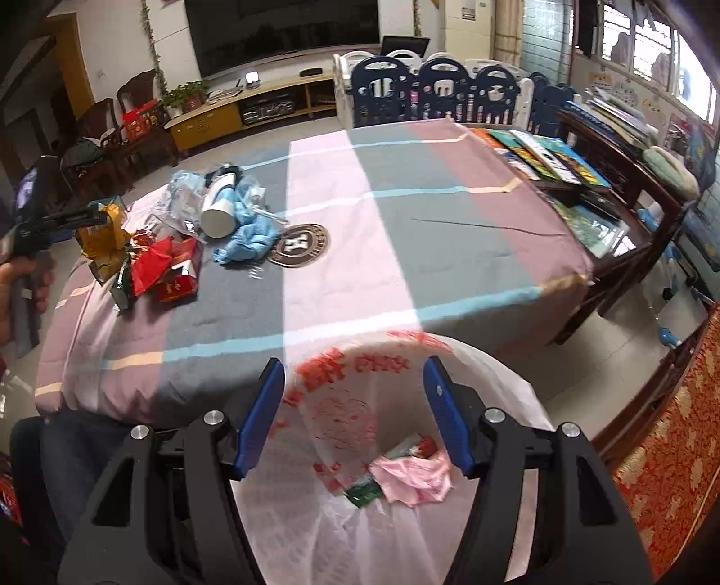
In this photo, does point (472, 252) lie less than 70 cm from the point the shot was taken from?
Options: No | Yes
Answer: Yes
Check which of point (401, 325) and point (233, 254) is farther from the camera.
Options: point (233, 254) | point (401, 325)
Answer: point (233, 254)
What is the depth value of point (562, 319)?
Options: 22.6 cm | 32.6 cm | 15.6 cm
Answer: 32.6 cm
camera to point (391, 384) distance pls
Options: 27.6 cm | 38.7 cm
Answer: 27.6 cm
